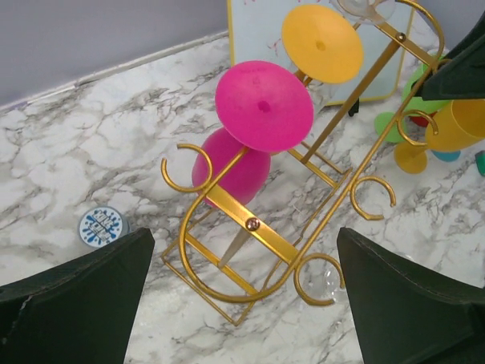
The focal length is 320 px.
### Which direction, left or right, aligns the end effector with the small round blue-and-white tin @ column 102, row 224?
Left.

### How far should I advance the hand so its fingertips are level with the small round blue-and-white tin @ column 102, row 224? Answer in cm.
17.6 cm.

